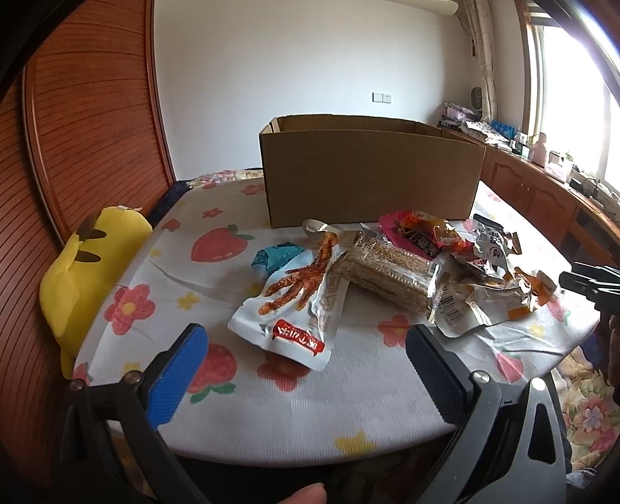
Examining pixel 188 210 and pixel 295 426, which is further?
pixel 188 210

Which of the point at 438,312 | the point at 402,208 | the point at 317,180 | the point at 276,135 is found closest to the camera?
the point at 438,312

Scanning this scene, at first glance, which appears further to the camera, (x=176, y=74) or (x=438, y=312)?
(x=176, y=74)

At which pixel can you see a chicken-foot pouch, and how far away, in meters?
[294, 306], 0.180 meters

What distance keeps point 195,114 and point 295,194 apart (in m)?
1.97

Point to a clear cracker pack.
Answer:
[391, 271]

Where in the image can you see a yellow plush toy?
(88, 271)

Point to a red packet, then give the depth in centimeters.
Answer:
(422, 233), 24.0 centimeters

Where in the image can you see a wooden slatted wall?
(88,128)

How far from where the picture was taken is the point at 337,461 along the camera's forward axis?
0.10 meters

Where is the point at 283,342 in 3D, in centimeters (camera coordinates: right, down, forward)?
(-1.7, 5.9, 15.7)

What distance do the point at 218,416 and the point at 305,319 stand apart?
97 millimetres

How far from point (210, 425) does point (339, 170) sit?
0.890 feet

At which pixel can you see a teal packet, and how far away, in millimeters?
(276, 258), 217 millimeters

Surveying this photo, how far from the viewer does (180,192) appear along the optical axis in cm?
93.9

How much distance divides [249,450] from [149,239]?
308 millimetres

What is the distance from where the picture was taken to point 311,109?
169.3 cm

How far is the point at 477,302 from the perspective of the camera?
174 mm

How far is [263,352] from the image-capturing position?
16.6 cm

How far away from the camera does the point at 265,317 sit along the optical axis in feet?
0.56

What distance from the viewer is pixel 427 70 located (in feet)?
4.70

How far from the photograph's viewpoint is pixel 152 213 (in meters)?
0.80

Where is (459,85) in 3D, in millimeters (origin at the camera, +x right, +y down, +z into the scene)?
(1454, -1647, 1479)
